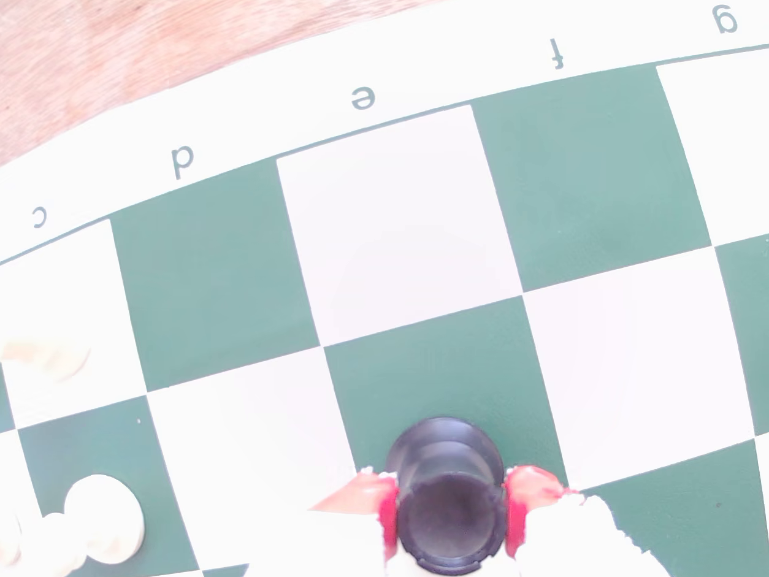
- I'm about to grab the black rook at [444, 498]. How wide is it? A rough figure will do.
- approx. 16 mm
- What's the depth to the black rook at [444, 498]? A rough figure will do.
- approx. 110 mm
